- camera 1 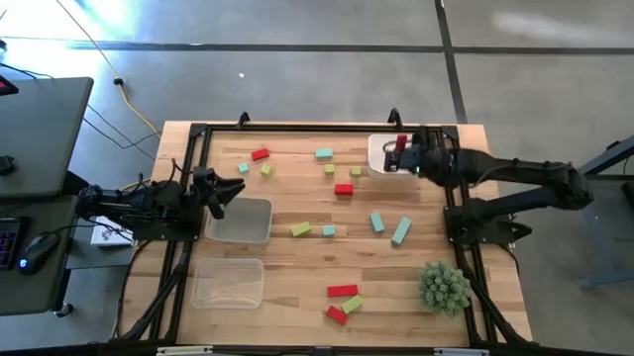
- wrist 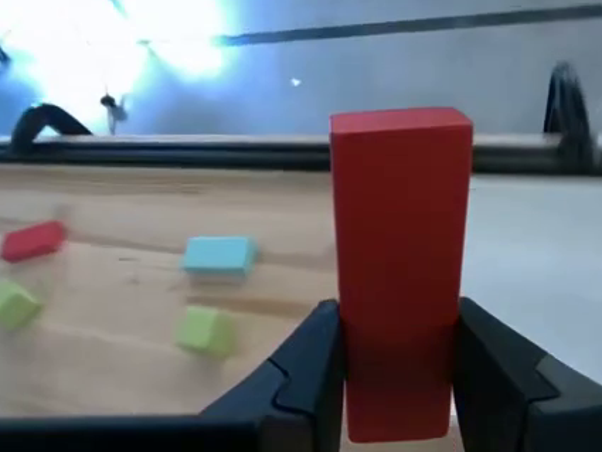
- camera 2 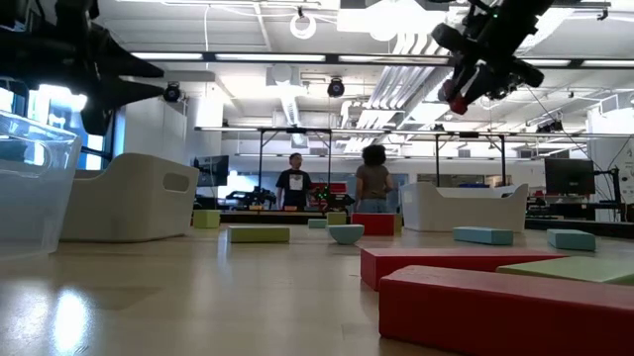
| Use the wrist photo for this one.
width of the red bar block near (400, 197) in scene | 2.4 cm |
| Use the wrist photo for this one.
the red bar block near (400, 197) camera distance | 8.2 cm |
